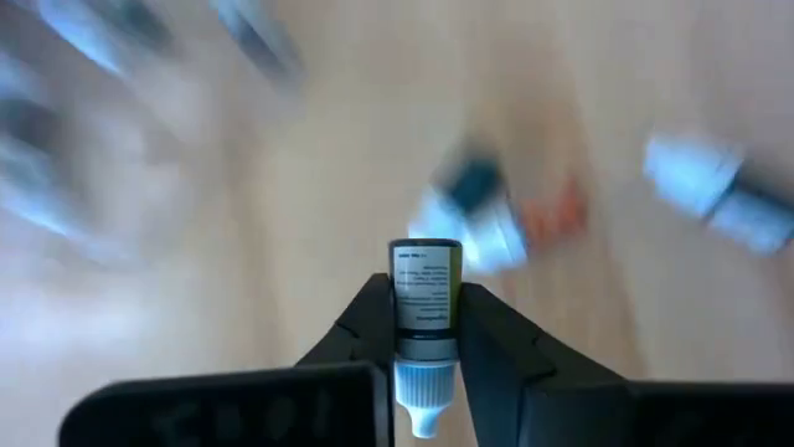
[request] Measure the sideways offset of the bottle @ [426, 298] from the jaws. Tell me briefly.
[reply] 0.4 centimeters to the left, approximately.
